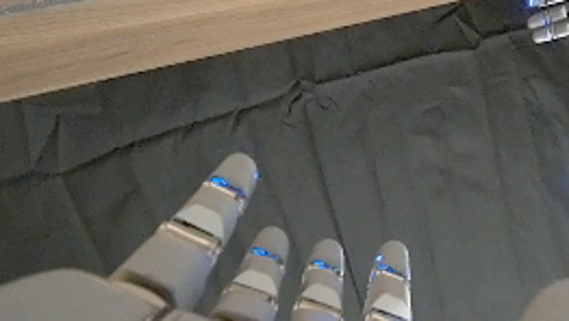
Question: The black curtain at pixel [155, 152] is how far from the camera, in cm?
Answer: Approx. 85 cm.

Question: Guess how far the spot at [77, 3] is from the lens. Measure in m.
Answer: Approx. 0.51 m.

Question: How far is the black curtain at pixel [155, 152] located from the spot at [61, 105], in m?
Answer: Approx. 0.13 m.

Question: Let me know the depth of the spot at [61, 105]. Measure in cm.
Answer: Approx. 82 cm.

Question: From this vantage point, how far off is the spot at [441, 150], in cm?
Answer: Approx. 99 cm.

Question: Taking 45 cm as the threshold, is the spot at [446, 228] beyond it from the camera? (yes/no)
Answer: Yes.

